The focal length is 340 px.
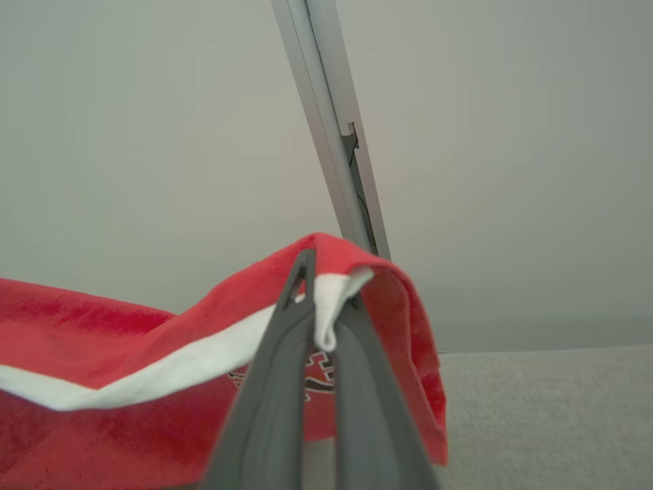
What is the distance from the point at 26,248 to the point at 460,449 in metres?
0.837

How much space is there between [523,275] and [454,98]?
261 millimetres

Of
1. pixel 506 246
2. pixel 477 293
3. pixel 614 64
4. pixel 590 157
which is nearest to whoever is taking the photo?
pixel 614 64

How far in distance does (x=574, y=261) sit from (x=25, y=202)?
0.901 metres

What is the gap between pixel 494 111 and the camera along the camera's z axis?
1.191ft

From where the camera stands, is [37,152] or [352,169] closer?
[352,169]

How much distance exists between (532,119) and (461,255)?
18.9 cm

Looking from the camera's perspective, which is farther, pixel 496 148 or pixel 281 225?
pixel 281 225

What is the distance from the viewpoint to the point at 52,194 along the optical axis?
56.2 centimetres

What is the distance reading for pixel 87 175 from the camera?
52.6 centimetres

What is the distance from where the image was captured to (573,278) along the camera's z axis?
0.444m

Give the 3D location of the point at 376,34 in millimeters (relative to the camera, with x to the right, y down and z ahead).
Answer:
(54, -226, 350)

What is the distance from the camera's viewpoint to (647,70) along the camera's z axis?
0.313 meters

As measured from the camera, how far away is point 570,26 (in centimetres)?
31.0

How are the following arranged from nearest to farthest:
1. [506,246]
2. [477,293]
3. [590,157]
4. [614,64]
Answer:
[614,64]
[590,157]
[506,246]
[477,293]

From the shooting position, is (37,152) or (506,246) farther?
(37,152)

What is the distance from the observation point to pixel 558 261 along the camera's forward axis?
43.6 cm

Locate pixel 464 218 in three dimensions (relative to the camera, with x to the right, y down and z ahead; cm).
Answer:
(18.2, -3.5, 43.5)

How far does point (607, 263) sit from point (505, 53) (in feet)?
0.982

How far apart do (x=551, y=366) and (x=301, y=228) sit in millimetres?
343

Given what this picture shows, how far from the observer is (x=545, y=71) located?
33.4 centimetres

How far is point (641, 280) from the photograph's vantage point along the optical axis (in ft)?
1.386

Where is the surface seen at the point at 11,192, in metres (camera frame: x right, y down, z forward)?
(-0.576, -0.095, 0.581)
